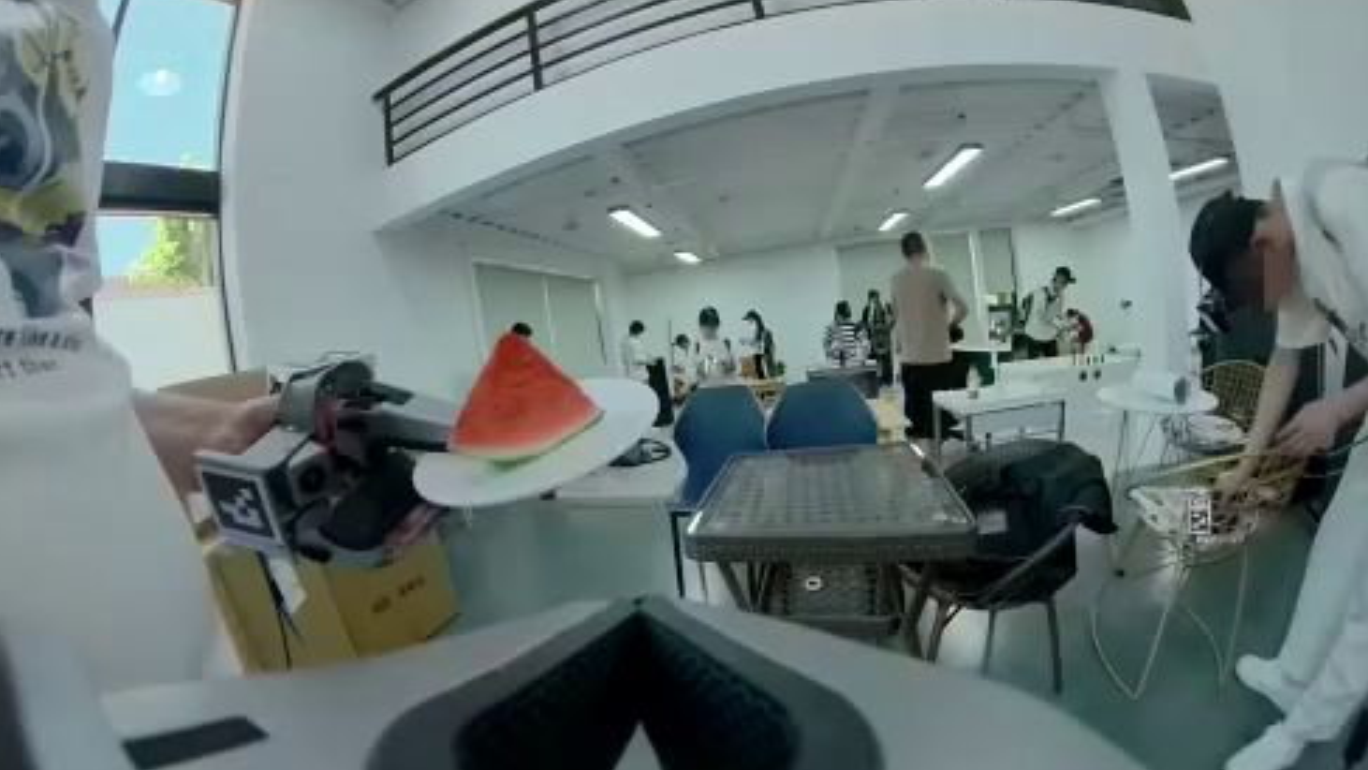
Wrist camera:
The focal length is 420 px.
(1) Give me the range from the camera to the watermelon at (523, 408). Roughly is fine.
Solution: 23 centimeters
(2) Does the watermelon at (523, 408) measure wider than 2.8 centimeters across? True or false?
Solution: true
